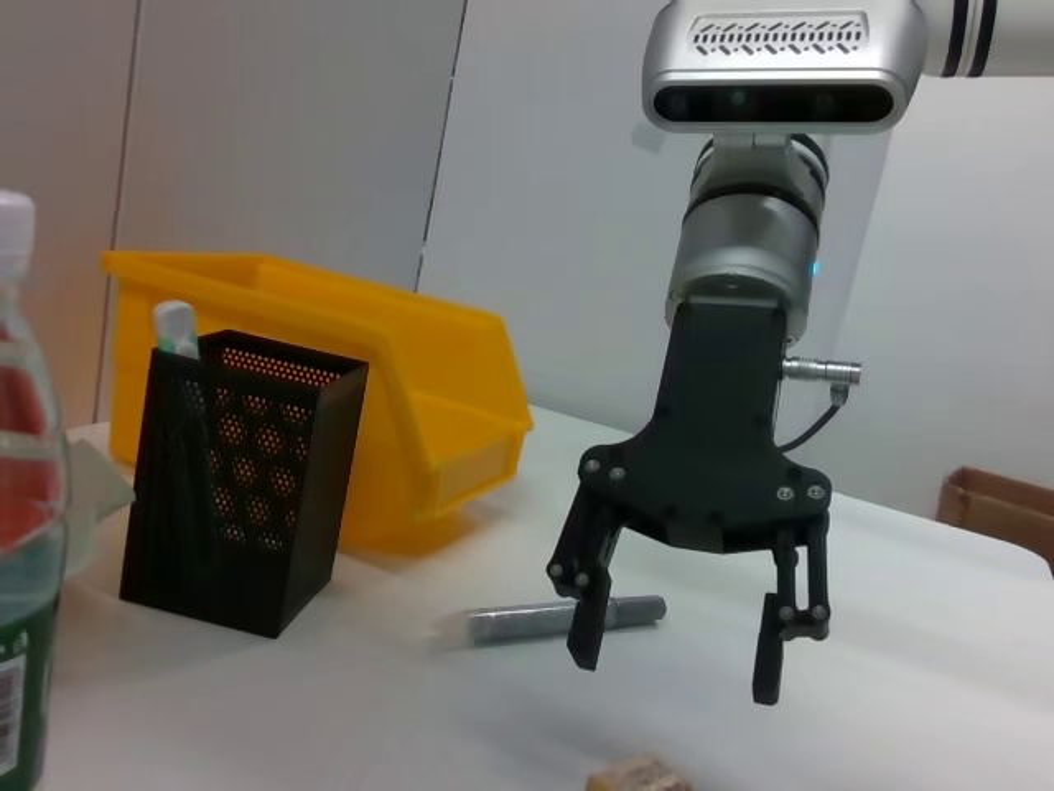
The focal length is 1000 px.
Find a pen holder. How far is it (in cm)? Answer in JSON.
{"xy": [251, 424], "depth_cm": 40.9}
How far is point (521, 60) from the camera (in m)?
0.960
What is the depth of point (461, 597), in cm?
50.7
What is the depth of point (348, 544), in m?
0.539
